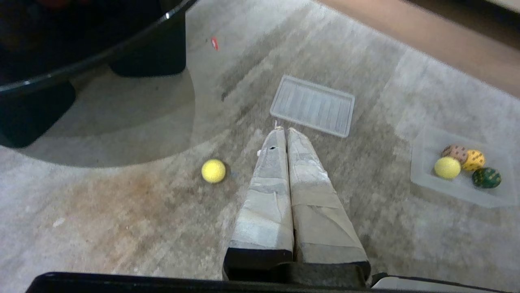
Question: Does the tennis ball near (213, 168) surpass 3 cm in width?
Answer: Yes.

